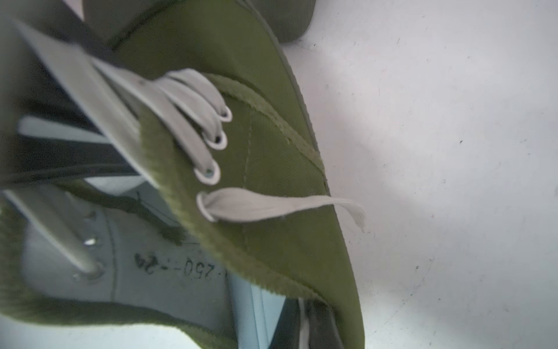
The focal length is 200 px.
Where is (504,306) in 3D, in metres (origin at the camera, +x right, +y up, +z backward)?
(0.173, -0.094, -0.153)

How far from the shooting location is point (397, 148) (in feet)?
0.615

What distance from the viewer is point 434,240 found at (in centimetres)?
16.7

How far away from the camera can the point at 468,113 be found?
189 millimetres

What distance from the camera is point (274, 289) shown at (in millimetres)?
71

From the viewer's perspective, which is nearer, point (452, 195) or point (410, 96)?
point (452, 195)

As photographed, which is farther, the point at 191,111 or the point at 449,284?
the point at 449,284

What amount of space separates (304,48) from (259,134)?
0.578 feet

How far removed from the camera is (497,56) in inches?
7.79

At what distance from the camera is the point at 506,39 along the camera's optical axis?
0.658 ft

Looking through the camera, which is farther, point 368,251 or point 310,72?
point 310,72

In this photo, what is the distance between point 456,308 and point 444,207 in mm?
74

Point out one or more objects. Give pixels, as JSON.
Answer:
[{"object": "insole", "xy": [259, 314]}]

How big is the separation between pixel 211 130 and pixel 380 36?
0.229 metres

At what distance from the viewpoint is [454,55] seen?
0.201m

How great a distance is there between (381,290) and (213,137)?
0.173 meters

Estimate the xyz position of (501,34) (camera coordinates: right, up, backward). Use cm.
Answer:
(22.3, 14.0, -20.2)

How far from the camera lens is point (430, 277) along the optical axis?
0.161m
